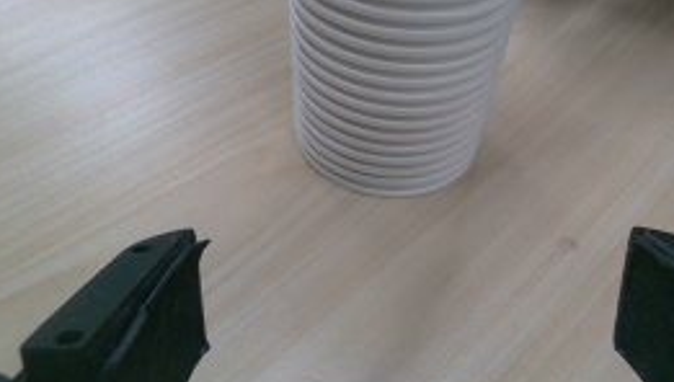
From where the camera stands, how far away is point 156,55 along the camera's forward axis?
0.259m

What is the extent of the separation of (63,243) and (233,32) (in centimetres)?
13.4

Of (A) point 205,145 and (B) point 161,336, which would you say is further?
(A) point 205,145

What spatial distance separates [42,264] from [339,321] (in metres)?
0.097

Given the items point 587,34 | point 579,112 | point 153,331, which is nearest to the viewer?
point 153,331

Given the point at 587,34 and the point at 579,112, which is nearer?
the point at 579,112

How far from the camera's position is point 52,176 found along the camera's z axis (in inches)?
8.14

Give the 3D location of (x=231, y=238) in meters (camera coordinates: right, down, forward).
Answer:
(-0.036, 0.016, 0.191)

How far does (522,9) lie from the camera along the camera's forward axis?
0.297 meters

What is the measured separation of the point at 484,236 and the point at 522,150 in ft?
0.161

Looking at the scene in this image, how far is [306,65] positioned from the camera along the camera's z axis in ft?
0.602

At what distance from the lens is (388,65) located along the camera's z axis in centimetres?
16.5

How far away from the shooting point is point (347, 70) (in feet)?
0.561

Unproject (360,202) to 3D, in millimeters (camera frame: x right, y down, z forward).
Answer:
(9, 4, 203)

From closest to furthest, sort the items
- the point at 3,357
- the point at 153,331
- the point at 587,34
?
the point at 153,331, the point at 3,357, the point at 587,34

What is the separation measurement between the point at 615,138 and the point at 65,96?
0.752ft

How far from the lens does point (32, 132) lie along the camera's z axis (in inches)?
8.75

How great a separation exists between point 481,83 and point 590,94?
96 millimetres

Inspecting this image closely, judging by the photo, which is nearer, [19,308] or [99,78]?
[19,308]

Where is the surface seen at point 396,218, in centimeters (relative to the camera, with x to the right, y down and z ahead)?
(2.1, 1.0, 19.9)

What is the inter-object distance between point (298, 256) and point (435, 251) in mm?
46

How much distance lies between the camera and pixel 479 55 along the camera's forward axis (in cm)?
17.0

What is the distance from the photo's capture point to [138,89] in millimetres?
242
